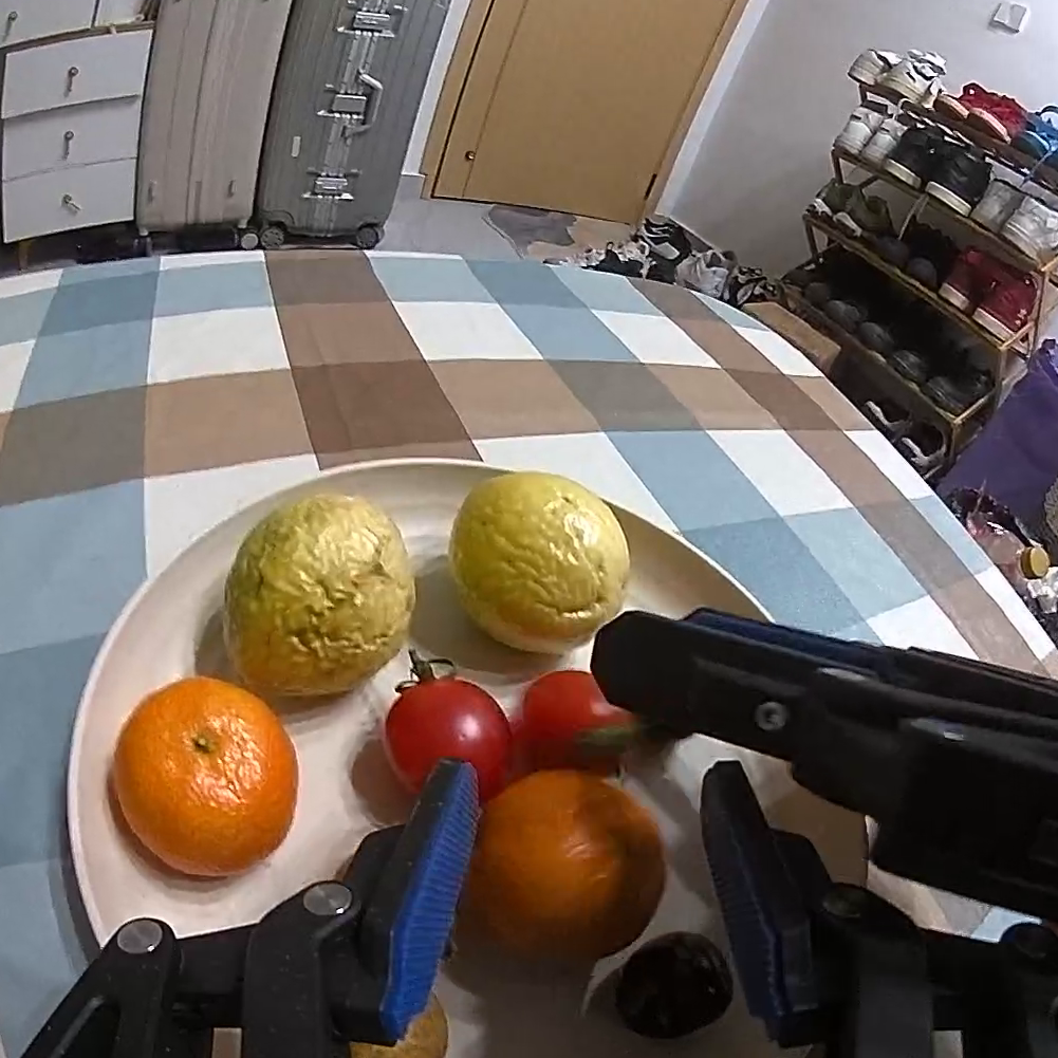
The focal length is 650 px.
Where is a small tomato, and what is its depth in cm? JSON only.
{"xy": [446, 732], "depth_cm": 13.6}
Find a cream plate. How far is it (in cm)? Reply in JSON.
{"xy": [111, 685], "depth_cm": 11.9}
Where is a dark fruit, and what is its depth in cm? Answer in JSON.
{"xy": [673, 983], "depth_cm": 12.2}
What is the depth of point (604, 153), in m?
2.16
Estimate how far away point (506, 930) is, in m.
0.11
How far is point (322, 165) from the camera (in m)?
1.22
